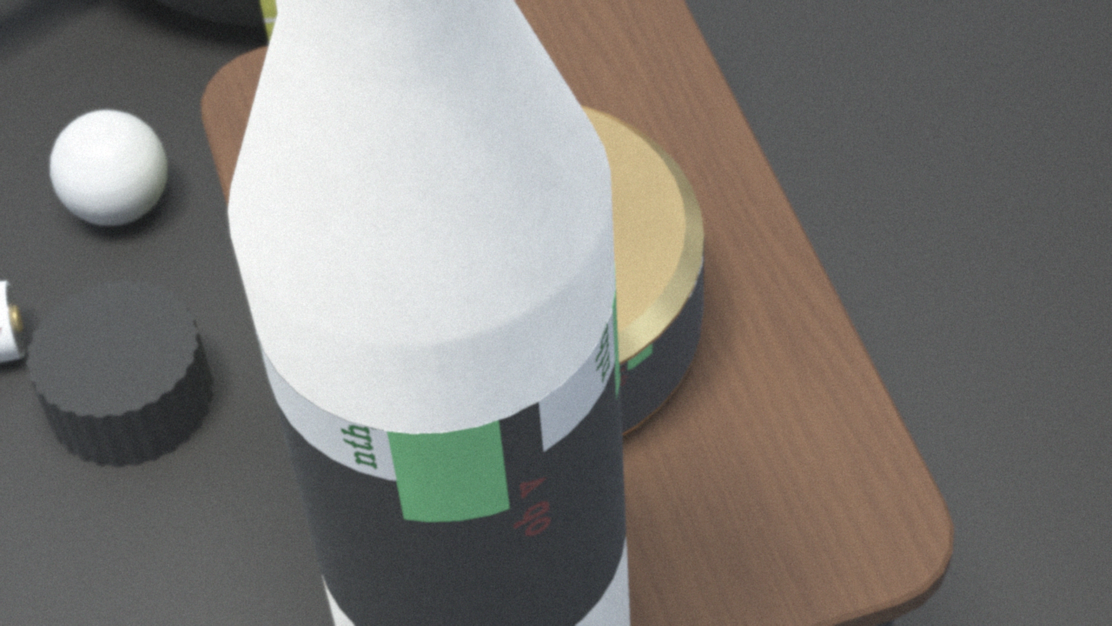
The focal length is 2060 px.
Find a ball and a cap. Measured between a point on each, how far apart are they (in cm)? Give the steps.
Ball: pixel (109, 168), depth ≈ 69.7 cm
Cap: pixel (121, 373), depth ≈ 65.1 cm
Difference in the image plane ≈ 6.9 cm
Depth difference = 69.7 - 65.1 = 4.6 cm
Total distance = √(difference in the image plane² + depth difference²) = √(6.9² + 4.6²) = 8.3 cm
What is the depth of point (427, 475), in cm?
33.1
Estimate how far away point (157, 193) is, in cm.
71.4
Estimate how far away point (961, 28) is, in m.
0.766
